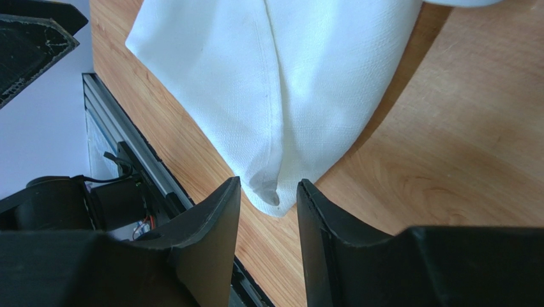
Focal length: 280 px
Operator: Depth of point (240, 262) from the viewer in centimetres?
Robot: The camera is 26.5 cm from point (240, 262).
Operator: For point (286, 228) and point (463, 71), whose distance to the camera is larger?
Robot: Point (286, 228) is further.
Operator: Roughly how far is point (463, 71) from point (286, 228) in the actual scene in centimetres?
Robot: Straight line: 14.7 cm.
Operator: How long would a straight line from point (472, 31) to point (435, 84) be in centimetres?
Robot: Just about 2.2 cm.
